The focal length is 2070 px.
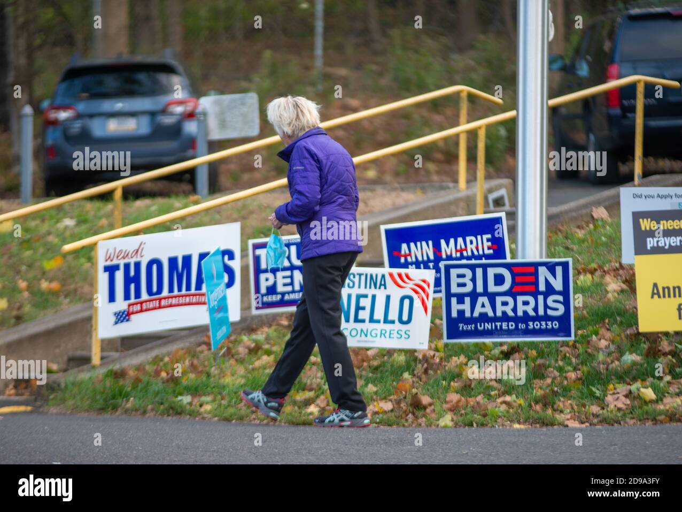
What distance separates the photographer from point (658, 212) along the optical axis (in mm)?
14776

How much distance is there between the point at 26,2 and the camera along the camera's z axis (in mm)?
34995

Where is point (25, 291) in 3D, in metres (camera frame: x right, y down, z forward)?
(-2.85, 0.32, 18.64)

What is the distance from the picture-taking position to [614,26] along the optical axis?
76.7 feet

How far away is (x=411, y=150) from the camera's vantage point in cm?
2891

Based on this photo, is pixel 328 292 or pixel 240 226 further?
pixel 240 226

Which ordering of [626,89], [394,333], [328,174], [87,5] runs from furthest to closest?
[87,5] > [626,89] > [394,333] > [328,174]

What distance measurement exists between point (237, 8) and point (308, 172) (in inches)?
1800

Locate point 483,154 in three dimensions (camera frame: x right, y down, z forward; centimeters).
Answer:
(133, -94, 1917)

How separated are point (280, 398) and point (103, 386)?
1928 mm

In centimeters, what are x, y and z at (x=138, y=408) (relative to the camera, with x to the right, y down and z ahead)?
(-139, 105, 1420)

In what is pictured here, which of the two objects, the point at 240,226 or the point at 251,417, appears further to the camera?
the point at 240,226

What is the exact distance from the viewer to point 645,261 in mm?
14448

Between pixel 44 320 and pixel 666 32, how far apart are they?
836 centimetres

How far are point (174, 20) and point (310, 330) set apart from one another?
26936mm

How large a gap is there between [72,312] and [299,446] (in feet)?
19.6

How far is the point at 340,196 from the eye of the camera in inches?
496

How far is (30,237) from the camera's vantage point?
20.8 m

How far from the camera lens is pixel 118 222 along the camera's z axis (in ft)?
59.0

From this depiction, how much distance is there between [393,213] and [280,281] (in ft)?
10.8

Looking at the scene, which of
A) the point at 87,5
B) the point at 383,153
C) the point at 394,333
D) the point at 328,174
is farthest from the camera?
the point at 87,5

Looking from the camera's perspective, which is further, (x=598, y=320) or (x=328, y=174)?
(x=598, y=320)

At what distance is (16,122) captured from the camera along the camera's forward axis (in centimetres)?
3484
